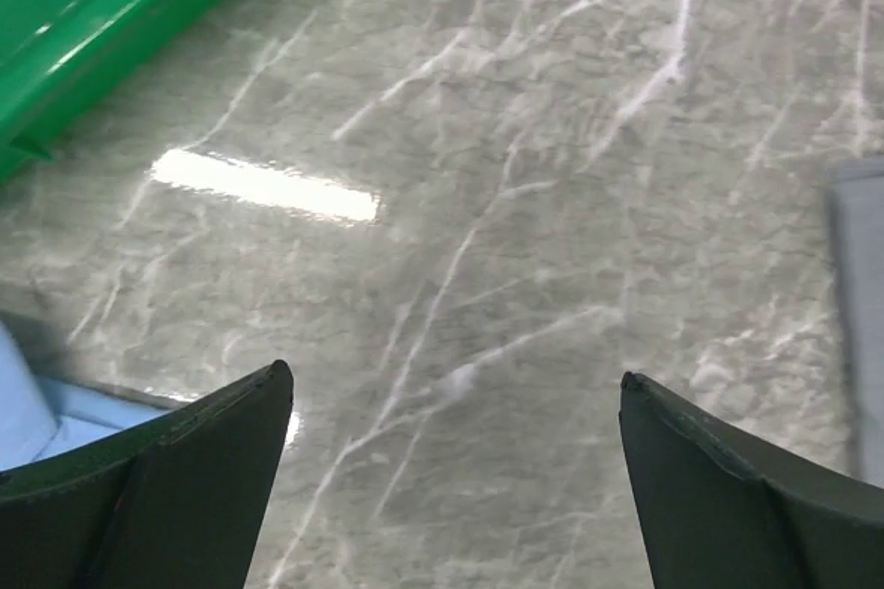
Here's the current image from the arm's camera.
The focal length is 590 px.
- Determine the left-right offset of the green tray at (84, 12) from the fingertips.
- That's 12.6 centimeters to the left.
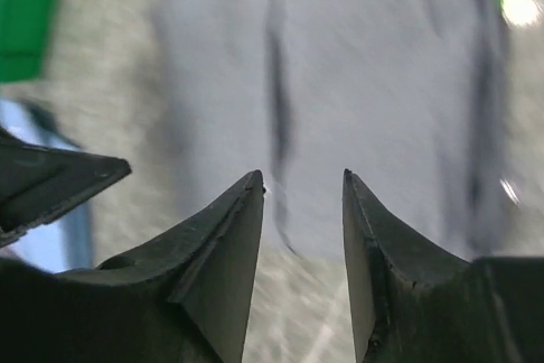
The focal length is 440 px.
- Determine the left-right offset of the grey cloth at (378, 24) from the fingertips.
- That's 4.0 centimeters to the right.
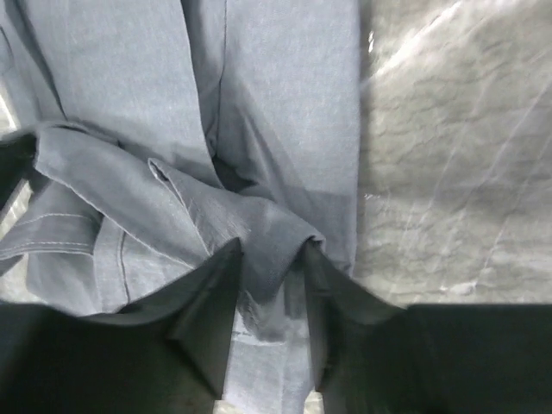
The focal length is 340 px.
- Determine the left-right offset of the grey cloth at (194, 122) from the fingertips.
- That's 3.9 centimeters to the left.
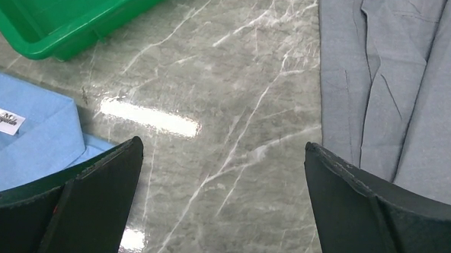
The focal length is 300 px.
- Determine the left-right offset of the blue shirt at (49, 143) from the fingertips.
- That's 16.1 centimeters to the left.
